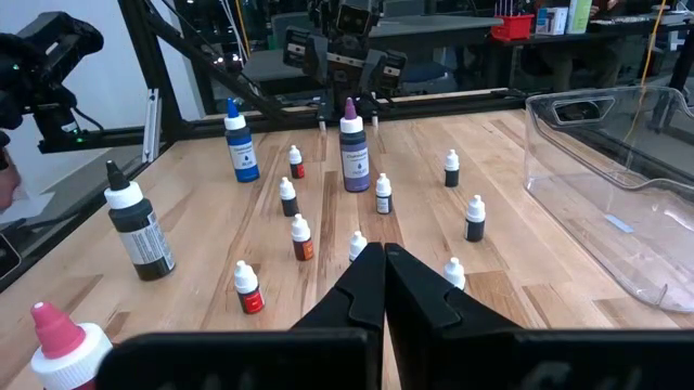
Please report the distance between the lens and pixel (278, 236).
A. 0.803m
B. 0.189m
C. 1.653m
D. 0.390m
D
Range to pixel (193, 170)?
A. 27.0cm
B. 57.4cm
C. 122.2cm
B
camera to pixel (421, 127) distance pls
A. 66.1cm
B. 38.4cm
A
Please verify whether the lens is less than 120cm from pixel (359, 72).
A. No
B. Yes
B
